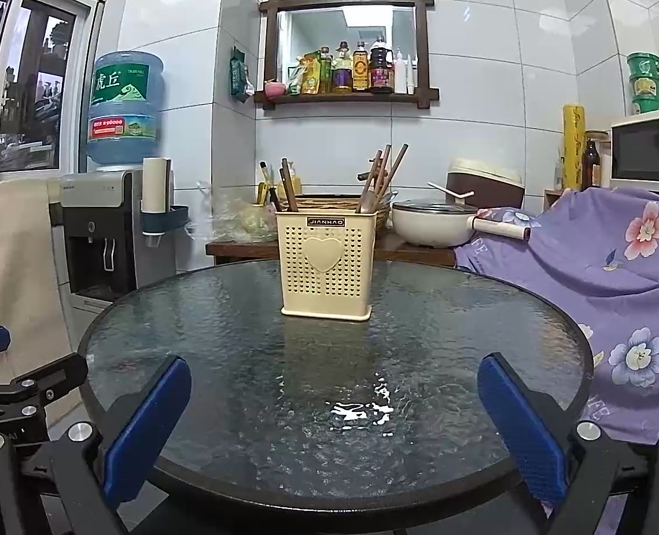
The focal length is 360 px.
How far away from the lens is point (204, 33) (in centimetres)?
101.7

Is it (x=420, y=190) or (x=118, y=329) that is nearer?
(x=118, y=329)

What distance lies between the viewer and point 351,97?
4.281 ft

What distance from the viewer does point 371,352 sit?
0.423m

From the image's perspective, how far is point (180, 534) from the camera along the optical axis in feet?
0.704

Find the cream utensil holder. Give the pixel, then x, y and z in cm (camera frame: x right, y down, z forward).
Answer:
(326,267), at (-0.5, 0.0, 50.6)

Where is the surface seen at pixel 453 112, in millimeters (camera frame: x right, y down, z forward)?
(516, -641, 1322)

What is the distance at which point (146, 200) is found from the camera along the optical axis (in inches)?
37.79

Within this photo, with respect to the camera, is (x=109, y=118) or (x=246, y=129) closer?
(x=109, y=118)

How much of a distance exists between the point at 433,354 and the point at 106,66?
1.209 metres

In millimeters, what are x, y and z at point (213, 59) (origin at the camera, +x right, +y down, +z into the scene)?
(-405, -719, 1038)

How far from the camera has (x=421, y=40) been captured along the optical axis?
1235mm

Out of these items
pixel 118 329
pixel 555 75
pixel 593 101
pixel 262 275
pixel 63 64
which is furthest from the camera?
pixel 555 75

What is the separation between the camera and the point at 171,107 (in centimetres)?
110.2

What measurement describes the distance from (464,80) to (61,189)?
1.603 m

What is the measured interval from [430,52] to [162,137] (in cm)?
114.1

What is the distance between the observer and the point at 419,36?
1.234 meters

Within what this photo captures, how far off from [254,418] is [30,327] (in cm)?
107.3
